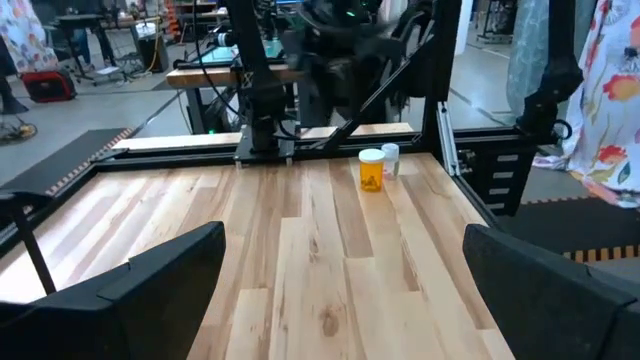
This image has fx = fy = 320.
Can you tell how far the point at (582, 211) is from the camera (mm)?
~1933 mm
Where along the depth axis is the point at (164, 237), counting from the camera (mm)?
~506 mm
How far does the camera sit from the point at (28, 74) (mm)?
~3795 mm
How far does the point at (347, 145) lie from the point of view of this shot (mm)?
~729 mm
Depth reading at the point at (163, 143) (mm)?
~787 mm
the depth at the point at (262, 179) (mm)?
~650 mm
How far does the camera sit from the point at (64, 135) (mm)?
~3011 mm
